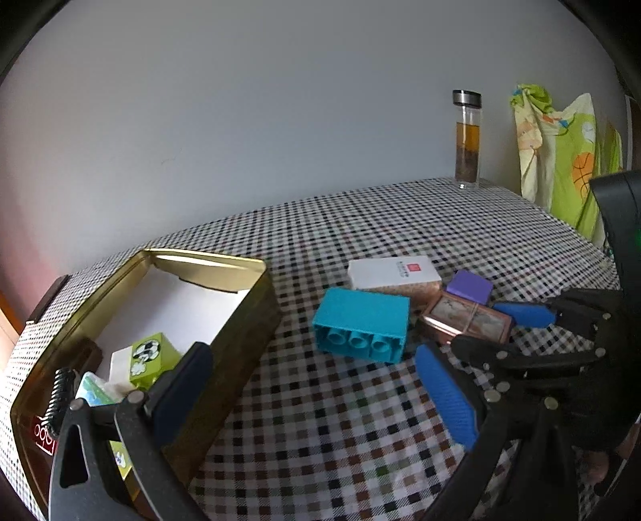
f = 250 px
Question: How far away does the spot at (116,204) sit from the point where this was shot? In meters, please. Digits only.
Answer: 0.344

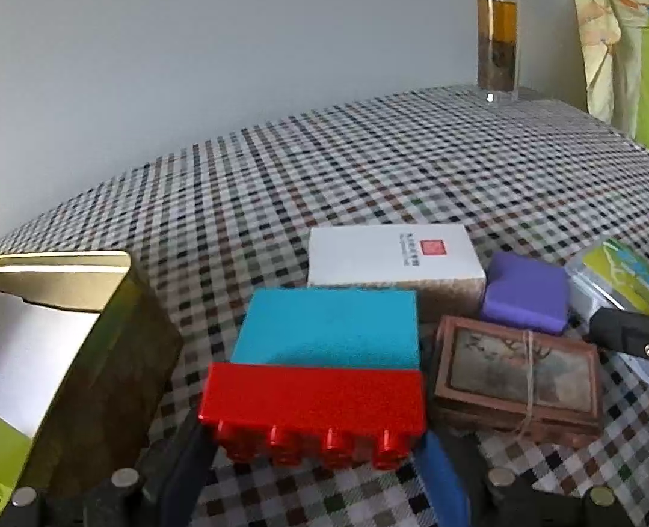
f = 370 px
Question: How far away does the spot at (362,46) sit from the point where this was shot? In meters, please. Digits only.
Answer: 0.371

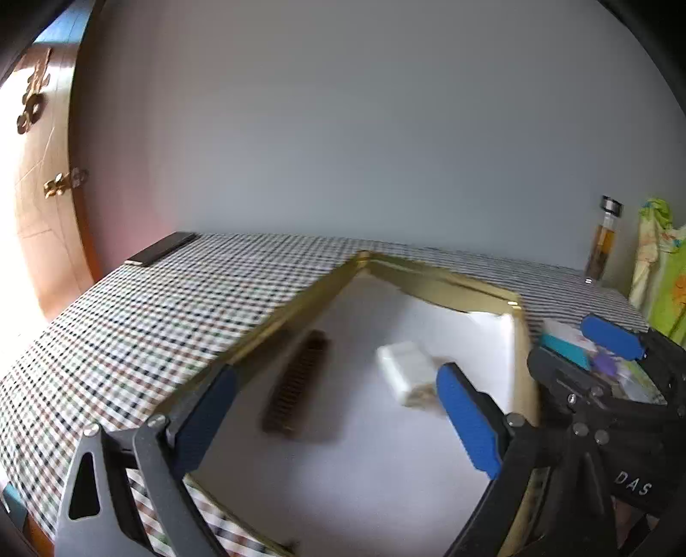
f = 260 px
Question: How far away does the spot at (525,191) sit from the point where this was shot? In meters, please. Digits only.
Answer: 0.387

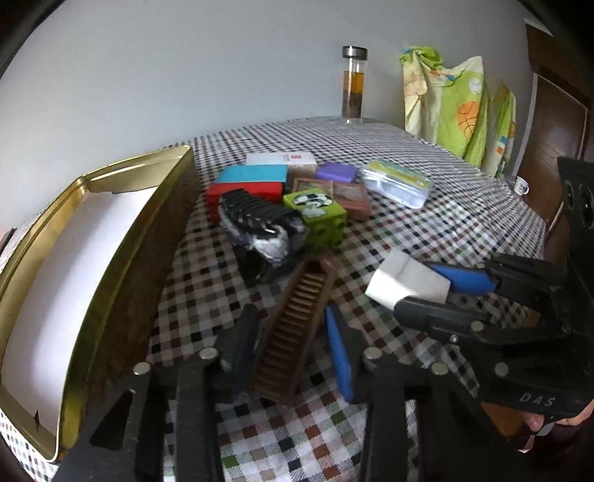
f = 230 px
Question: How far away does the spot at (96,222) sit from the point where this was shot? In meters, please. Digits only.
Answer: 0.184

